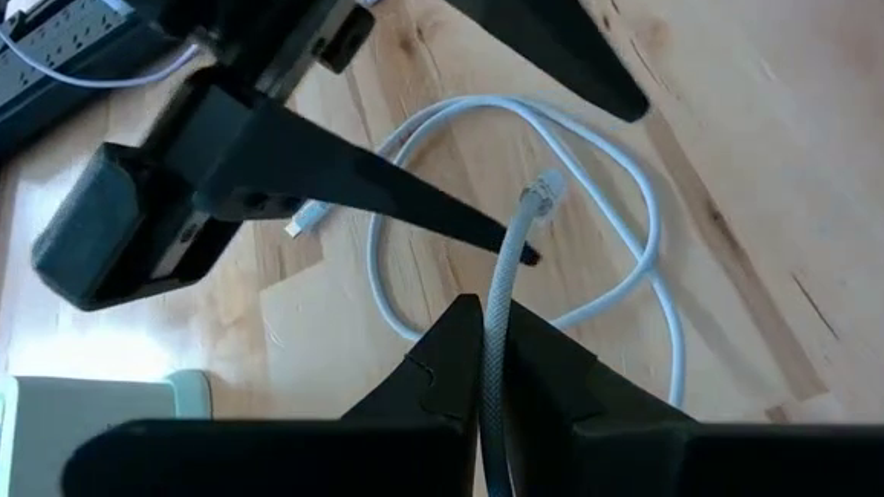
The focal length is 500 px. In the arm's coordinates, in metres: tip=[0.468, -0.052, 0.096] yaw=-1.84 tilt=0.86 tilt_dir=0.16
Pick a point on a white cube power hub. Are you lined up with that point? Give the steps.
White cube power hub: pixel (22, 425)
Where the gripper would land, going straight down: (582, 365)
Gap right in the picture ~ -0.197 m
Gap up in the picture ~ -0.020 m
Picture right, in the arm's axes = (cos(yaw), sin(yaw)) = (cos(-1.84), sin(-1.84)) = (-0.266, -0.964)
Picture up, in the arm's axes = (-sin(yaw), cos(yaw)) = (0.964, -0.266)
Move = gap right * picture right + gap up * picture up = -0.197 * (-0.266, -0.964) + (-0.020) * (0.964, -0.266) = (0.033, 0.195) m
Target = tip + move = (0.468, -0.052) + (0.033, 0.195) = (0.501, 0.143) m
Length of the move = sqrt(0.033**2 + 0.195**2) = 0.198 m
Lined up (within 0.02 m)? 0.198 >= 0.02, so no
